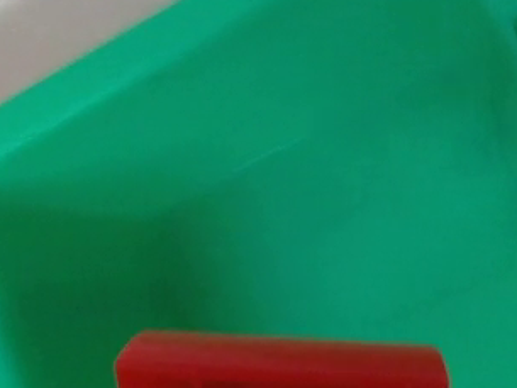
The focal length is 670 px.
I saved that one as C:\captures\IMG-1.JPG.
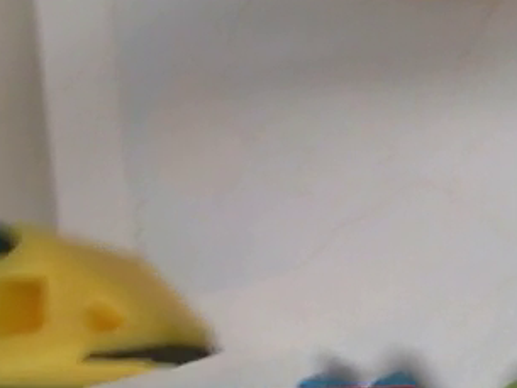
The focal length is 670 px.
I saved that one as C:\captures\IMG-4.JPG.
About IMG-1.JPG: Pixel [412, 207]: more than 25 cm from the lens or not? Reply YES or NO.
NO
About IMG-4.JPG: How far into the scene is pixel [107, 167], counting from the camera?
Depth: 61.6 cm.
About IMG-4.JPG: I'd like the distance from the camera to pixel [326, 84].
I'd estimate 36.9 cm.
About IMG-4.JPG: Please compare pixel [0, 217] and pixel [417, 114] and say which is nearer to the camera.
Pixel [417, 114].
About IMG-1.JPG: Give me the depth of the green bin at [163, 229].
Estimated at 19.7 cm.
